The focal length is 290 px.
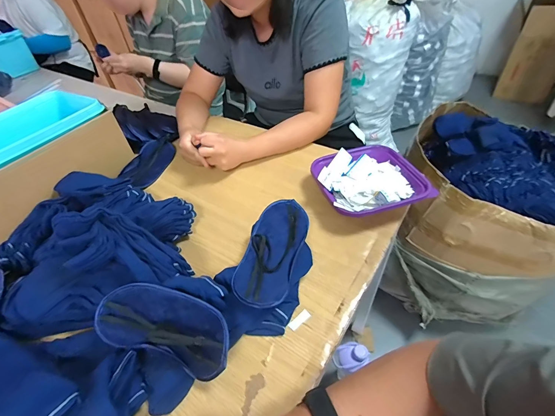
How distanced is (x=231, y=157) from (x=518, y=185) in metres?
0.828

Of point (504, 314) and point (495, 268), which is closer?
point (495, 268)

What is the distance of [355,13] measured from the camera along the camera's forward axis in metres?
1.441

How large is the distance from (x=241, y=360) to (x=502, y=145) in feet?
3.631

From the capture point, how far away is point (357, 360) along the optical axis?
0.862 m

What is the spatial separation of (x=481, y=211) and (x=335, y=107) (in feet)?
1.666

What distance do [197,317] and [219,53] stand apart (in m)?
0.703

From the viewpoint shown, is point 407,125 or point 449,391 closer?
point 449,391

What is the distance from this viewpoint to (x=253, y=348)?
395mm

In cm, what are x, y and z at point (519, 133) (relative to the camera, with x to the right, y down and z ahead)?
(93.9, -28.7, 115.8)

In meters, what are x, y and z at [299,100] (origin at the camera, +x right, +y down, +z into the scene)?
(0.057, -0.288, 0.789)

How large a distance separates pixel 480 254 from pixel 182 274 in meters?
0.870

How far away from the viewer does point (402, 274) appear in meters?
1.046

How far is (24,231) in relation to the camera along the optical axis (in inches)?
19.21

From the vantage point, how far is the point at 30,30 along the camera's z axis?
5.229 feet

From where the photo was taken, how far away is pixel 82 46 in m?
1.822

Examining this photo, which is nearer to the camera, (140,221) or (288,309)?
(288,309)

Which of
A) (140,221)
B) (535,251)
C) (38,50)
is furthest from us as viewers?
(38,50)

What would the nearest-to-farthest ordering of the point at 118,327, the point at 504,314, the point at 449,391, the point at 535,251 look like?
1. the point at 449,391
2. the point at 118,327
3. the point at 535,251
4. the point at 504,314

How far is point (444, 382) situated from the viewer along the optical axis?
27.1cm

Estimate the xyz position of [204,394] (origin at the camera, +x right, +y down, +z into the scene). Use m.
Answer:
(-0.093, 0.234, 0.361)

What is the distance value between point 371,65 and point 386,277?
42.48 inches

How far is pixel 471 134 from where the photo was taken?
1062 mm
